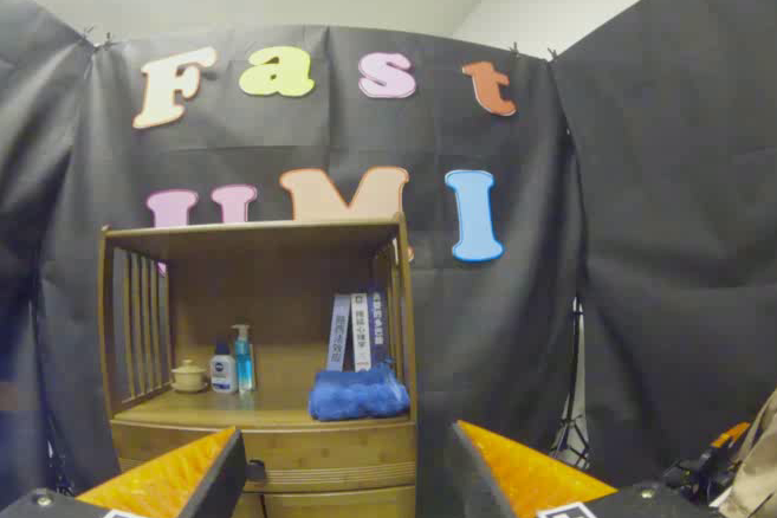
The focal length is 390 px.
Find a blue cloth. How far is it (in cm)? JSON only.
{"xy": [353, 394], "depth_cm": 65.4}
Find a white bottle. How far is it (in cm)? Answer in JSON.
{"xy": [221, 367], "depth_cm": 90.2}
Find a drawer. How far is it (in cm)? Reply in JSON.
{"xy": [347, 459], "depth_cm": 61.4}
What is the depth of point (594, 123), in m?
1.104
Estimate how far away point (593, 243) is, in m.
1.159
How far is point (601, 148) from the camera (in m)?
1.088
